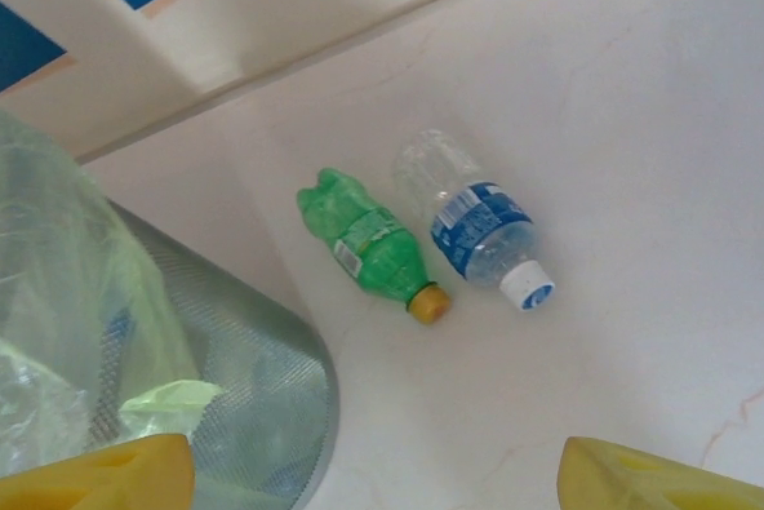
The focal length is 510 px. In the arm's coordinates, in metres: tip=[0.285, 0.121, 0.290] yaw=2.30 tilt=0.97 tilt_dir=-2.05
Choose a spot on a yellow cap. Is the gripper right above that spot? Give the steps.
Yellow cap: pixel (429, 304)
Spot straight below the gripper: (575, 491)
Error right in the image ≈ -0.082 m
Error up in the image ≈ 0.131 m
Image right, in the arm's axes = (cos(yaw), sin(yaw)) = (cos(2.30), sin(2.30)) = (-0.666, 0.746)
Image up, in the arm's axes = (-sin(yaw), cos(yaw)) = (-0.746, -0.666)
Move = error right × image right + error up × image up = -0.082 × (-0.666, 0.746) + 0.131 × (-0.746, -0.666) = (-0.043, -0.148) m
Goal = tip + move = (0.285, 0.121) + (-0.043, -0.148) = (0.242, -0.027) m
Distance to move = √((-0.043)² + (-0.148)²) = 0.154 m
Lined up (within 0.02 m)? 0.154 ≥ 0.02, so no
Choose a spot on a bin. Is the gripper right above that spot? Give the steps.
Bin: pixel (244, 398)
Spot straight below the gripper: (575, 491)
Error right in the image ≈ -0.170 m
Error up in the image ≈ 0.051 m
Image right, in the arm's axes = (cos(yaw), sin(yaw)) = (cos(2.30), sin(2.30)) = (-0.666, 0.746)
Image up, in the arm's axes = (-sin(yaw), cos(yaw)) = (-0.746, -0.666)
Move = error right × image right + error up × image up = -0.170 × (-0.666, 0.746) + 0.051 × (-0.746, -0.666) = (0.075, -0.161) m
Goal = tip + move = (0.285, 0.121) + (0.075, -0.161) = (0.360, -0.040) m
Distance to move = √(0.075² + (-0.161)²) = 0.178 m
Lined up (within 0.02 m)? 0.178 ≥ 0.02, so no
